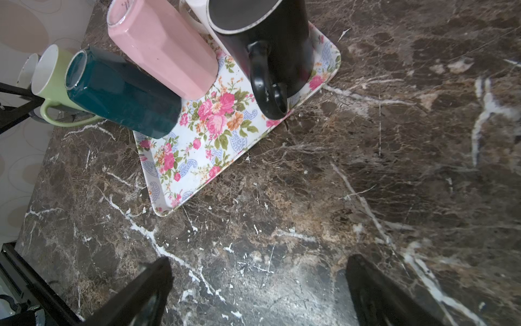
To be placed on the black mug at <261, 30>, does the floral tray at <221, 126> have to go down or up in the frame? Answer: Up.
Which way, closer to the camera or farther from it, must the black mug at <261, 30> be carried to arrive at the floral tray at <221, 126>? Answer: Farther.
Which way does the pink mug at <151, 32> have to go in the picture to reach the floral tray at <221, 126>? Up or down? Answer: Down.
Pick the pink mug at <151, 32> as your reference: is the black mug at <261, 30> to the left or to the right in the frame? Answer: Right.
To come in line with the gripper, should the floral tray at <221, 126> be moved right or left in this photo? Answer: Right.
